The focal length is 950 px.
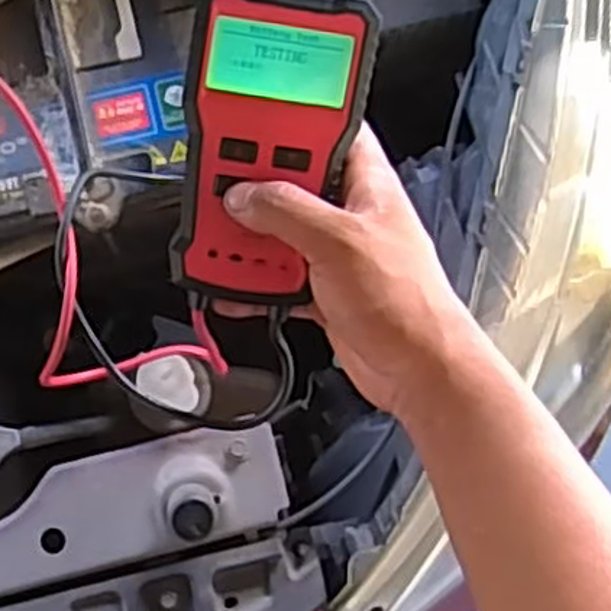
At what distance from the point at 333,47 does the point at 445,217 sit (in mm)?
205

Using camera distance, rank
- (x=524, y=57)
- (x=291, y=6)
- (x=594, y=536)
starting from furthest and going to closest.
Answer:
(x=524, y=57) > (x=291, y=6) > (x=594, y=536)

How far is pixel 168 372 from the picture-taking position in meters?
0.610

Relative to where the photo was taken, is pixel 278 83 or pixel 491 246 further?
pixel 491 246

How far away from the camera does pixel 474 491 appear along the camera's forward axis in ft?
1.300

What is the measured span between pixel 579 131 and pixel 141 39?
27.5cm

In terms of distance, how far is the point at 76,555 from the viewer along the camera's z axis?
0.606 meters

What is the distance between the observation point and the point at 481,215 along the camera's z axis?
0.588 metres

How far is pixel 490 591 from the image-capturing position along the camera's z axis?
39.3 cm

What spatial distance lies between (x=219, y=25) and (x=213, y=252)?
0.343 ft

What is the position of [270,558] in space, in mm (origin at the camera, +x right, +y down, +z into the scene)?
(-24, 161, 626)

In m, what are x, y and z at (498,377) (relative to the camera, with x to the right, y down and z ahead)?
(0.078, 0.028, 0.398)

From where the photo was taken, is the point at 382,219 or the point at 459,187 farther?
the point at 459,187

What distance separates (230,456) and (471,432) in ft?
0.846

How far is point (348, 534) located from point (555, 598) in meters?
0.274

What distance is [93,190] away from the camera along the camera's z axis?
566 millimetres

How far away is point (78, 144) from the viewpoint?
0.564m

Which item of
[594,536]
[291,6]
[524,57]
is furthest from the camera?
[524,57]

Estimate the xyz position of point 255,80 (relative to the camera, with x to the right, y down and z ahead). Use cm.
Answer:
(-2.2, -10.1, 41.8)

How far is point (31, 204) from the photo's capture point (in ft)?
1.852

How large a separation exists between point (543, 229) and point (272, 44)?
0.242 metres

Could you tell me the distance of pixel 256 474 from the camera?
2.036 ft

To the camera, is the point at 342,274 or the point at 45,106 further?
the point at 45,106
